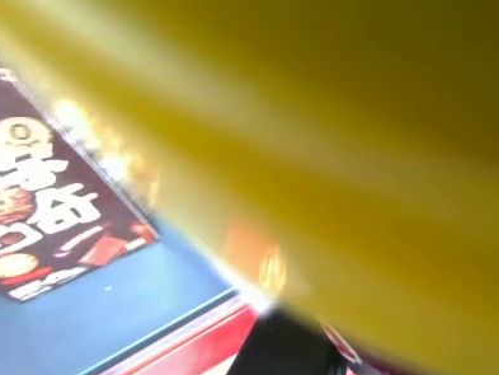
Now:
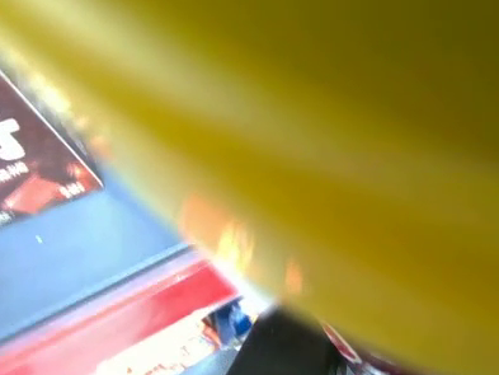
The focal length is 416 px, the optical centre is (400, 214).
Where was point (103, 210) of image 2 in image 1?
[159, 259]
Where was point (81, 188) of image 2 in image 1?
[142, 242]
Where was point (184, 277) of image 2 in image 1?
[230, 318]
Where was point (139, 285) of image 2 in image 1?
[191, 328]
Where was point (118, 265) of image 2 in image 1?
[173, 310]
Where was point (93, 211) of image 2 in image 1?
[151, 261]
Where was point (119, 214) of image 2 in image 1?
[174, 263]
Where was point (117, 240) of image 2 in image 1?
[172, 288]
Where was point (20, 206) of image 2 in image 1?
[94, 260]
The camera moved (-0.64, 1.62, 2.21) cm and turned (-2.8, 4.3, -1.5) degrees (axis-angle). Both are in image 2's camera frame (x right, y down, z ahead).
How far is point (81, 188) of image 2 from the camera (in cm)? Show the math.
Match in image 1: (142, 242)
Lens distortion: small
Corrected for the turn = (142, 242) rotated by (2.8, -4.3, 1.5) degrees = (97, 215)
Disparity in y = 215 - 188 = 27 px
Pixels from centre = 215 - 214 = 1 px
Depth = (focal length * move down - pixels from centre * move ahead) / disparity = (416 * 1.62 - 1 * 2.21) / 27 = (673.92 - 2.21) / 27 = 671.71 / 27 = 24.9 cm
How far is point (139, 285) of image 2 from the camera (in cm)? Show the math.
Match in image 1: (191, 328)
Lens distortion: small
Corrected for the turn = (191, 328) rotated by (2.8, -4.3, 1.5) degrees = (150, 305)
Disparity in y = 305 - 285 = 20 px
Pixels from centre = 305 - 214 = 91 px
Depth = (focal length * move down - pixels from centre * move ahead) / disparity = (416 * 1.62 - 91 * 2.21) / 20 = (673.92 - 201.11) / 20 = 472.81 / 20 = 23.6 cm
